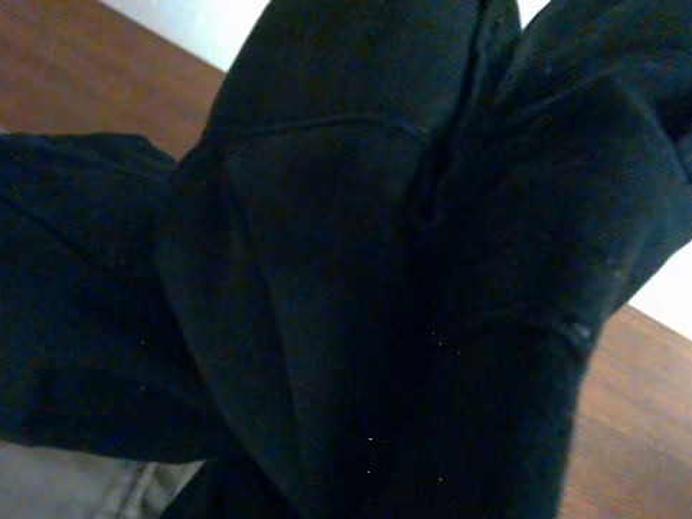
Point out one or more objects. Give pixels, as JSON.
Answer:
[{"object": "black fabric", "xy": [398, 289]}]

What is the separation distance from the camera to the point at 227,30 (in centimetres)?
41.1

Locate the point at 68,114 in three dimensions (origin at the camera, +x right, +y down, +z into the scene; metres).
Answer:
(-0.204, -0.107, 0.352)

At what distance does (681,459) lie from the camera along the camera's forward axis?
16.85 inches

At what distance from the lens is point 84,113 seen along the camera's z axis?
0.357m

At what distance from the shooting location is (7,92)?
1.123 ft

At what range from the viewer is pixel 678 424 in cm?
44.5

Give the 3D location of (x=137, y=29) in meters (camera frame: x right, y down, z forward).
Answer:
(-0.178, -0.197, 0.407)

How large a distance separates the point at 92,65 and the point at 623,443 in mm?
555

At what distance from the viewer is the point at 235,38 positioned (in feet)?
1.356

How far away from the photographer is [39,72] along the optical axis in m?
0.358

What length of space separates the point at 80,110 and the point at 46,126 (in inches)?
1.02

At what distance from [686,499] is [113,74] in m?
0.621

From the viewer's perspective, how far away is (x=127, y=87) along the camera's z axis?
1.246 ft

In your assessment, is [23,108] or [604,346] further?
[604,346]

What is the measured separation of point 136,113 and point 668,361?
565 mm
